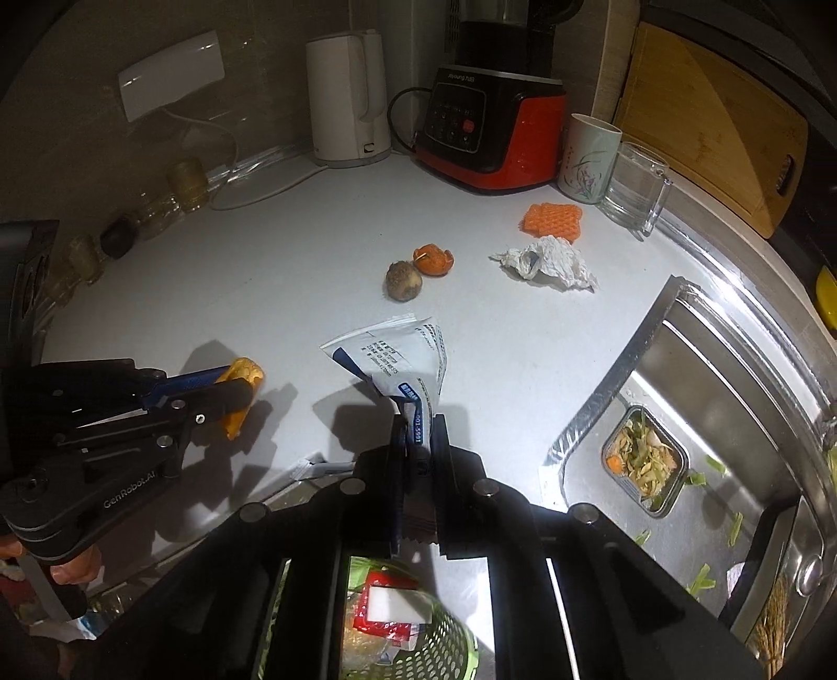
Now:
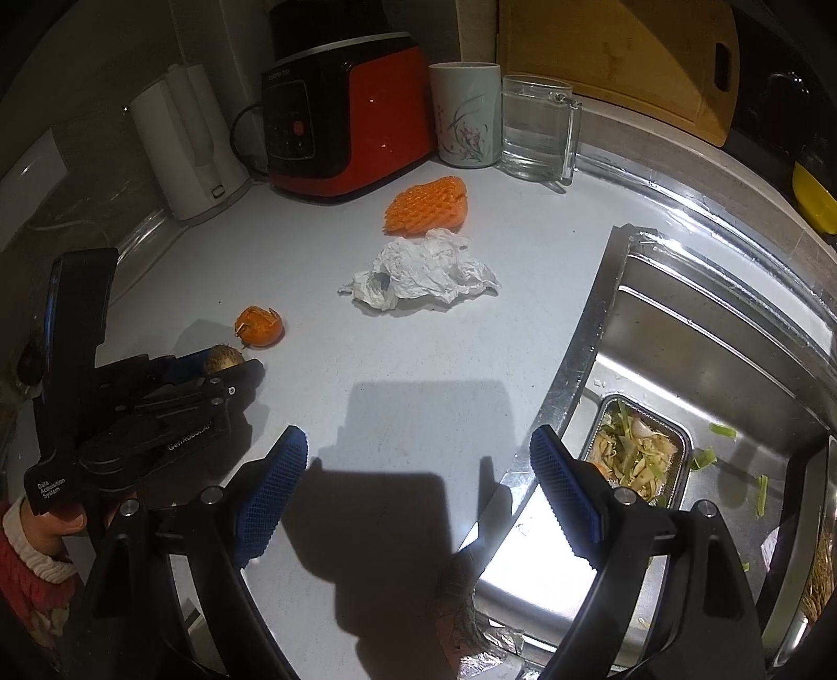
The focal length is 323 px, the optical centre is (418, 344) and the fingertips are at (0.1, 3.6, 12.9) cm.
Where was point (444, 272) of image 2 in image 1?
[569, 266]
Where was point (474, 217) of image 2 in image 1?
[581, 238]
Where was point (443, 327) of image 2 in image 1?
[559, 302]
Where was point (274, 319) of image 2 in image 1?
[449, 259]
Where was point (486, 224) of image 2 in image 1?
[589, 245]
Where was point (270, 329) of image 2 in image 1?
[445, 264]
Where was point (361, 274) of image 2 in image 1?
[513, 250]
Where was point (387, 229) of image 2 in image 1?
[523, 227]
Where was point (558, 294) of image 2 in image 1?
[629, 308]
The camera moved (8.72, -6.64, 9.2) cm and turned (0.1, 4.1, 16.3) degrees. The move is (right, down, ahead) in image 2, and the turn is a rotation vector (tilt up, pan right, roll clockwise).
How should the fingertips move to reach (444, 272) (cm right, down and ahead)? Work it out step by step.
In image 1: (569, 266)
Lens distortion: too large to triangulate
Depth by eye ≈ 21.5 cm
Right of the camera = (x − centre x) × depth ÷ focal length = (444 − 418) × 21.5 ÷ 323 = 1.7 cm
Down from the camera = (y − centre y) × depth ÷ focal length = (272 − 344) × 21.5 ÷ 323 = -4.8 cm
From the fingertips = (right, down, depth) − fingertips = (1.7, -4.8, 21.5) − (0.1, 3.6, 12.9) = (1.6, -8.4, 8.6) cm
If I closed now, would that point be between the fingertips? no
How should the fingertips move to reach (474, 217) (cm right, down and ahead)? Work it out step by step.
In image 1: (581, 238)
Lens distortion: too large to triangulate
Depth by eye ≈ 29.3 cm
Right of the camera ≈ 5.4 cm
Down from the camera ≈ -12.3 cm
From the fingertips = (right, down, depth) − fingertips = (5.4, -12.3, 29.3) − (0.1, 3.6, 12.9) = (5.3, -15.9, 16.4) cm
If I closed now, would that point be between the fingertips? no
